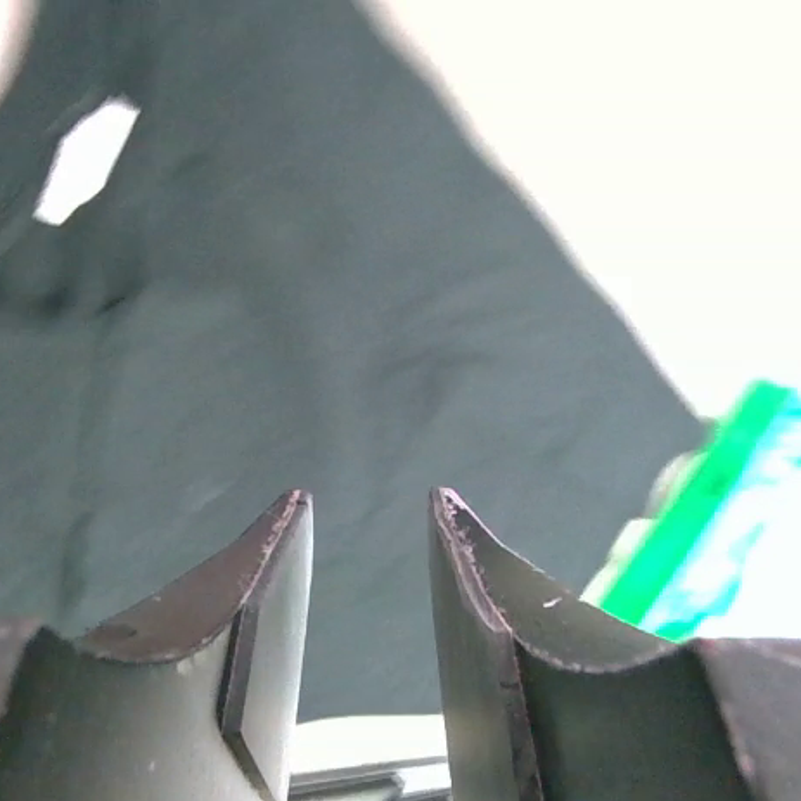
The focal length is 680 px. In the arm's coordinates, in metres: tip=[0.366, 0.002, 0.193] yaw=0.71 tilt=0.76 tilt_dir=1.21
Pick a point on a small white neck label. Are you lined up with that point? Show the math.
Small white neck label: at (87, 154)
Where the gripper would land if it went straight down: (94, 300)
Error right in the image: about 0.008 m
Error up in the image: about 0.052 m
Image right, in the arm's axes = (cos(yaw), sin(yaw)) = (cos(0.71), sin(0.71)) = (0.758, 0.652)
Image up, in the arm's axes = (-sin(yaw), cos(yaw)) = (-0.652, 0.758)
Move = error right * image right + error up * image up = 0.008 * (0.758, 0.652) + 0.052 * (-0.652, 0.758) = (-0.028, 0.045) m
Goal = tip + move = (0.366, 0.002) + (-0.028, 0.045) = (0.338, 0.047) m
Length of the move = sqrt((-0.028)^2 + 0.045^2) = 0.053 m
Lined up (within 0.02 m)? 0.053 >= 0.02, so no
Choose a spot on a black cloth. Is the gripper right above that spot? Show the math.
Black cloth: at (303, 294)
Where the gripper would land if it went straight down: (94, 300)
Error right in the image: about 0.097 m
Error up in the image: about -0.022 m
Image right, in the arm's axes = (cos(yaw), sin(yaw)) = (cos(0.71), sin(0.71)) = (0.758, 0.652)
Image up, in the arm's axes = (-sin(yaw), cos(yaw)) = (-0.652, 0.758)
Move = error right * image right + error up * image up = 0.097 * (0.758, 0.652) + (-0.022) * (-0.652, 0.758) = (0.088, 0.047) m
Goal = tip + move = (0.366, 0.002) + (0.088, 0.047) = (0.454, 0.049) m
Length of the move = sqrt(0.088^2 + 0.047^2) = 0.100 m
Lined up (within 0.02 m)? 0.100 >= 0.02, so no
